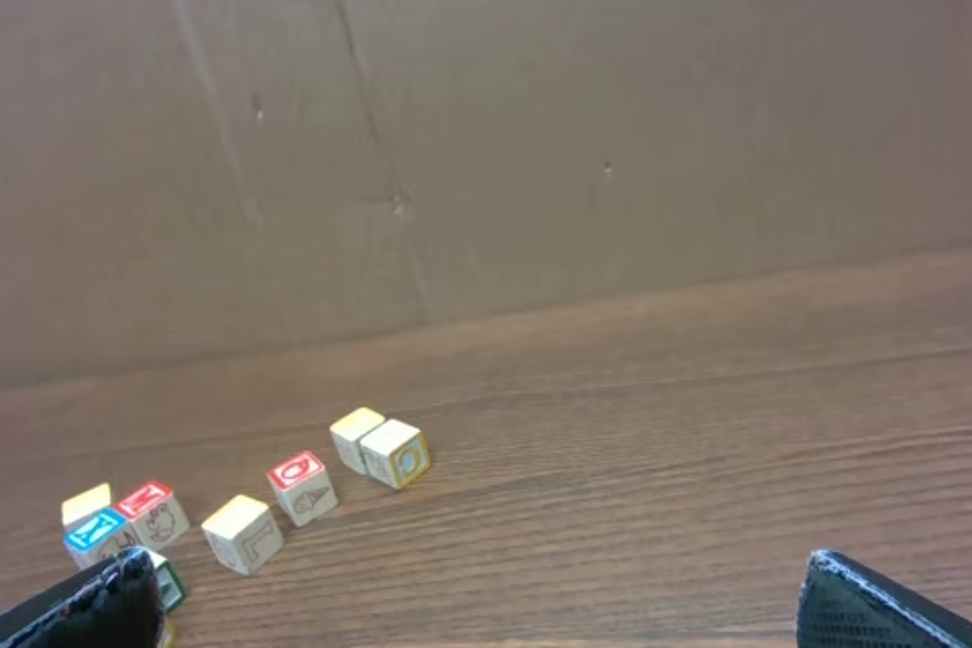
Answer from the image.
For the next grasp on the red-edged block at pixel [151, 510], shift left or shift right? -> For the red-edged block at pixel [151, 510], it's left.
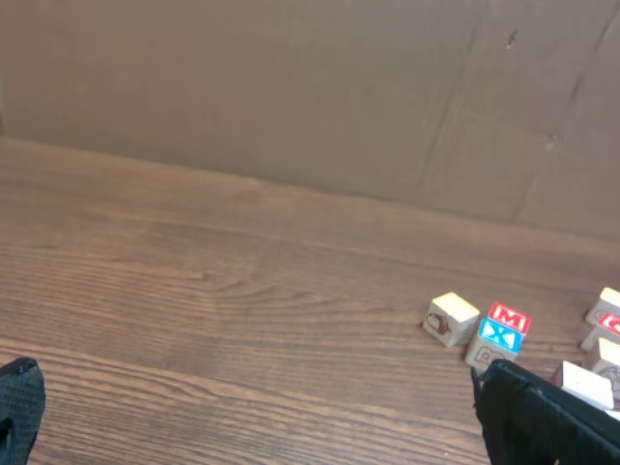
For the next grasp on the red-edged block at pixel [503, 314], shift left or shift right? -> For the red-edged block at pixel [503, 314], it's right.
